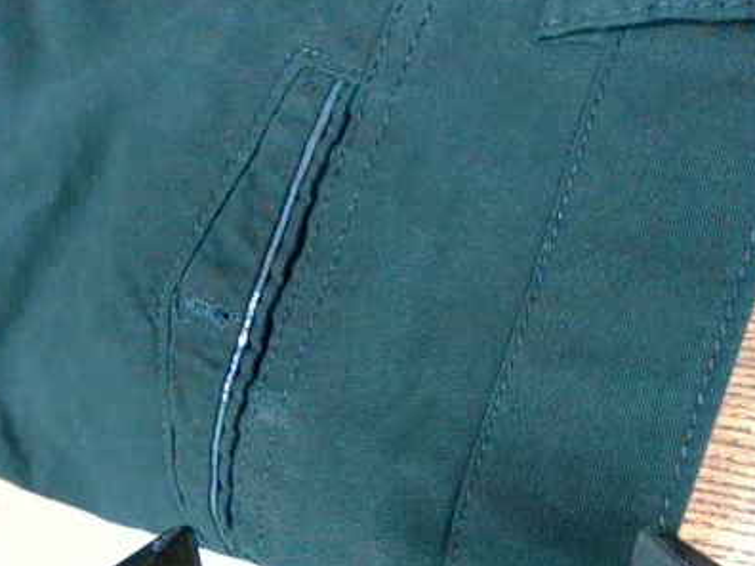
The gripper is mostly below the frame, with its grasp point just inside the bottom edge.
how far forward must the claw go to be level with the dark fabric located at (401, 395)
4.1 cm along the approach axis.
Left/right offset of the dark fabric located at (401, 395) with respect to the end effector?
0.6 cm left, approximately.
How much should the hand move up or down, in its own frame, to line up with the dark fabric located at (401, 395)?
Roughly 0.5 cm up.
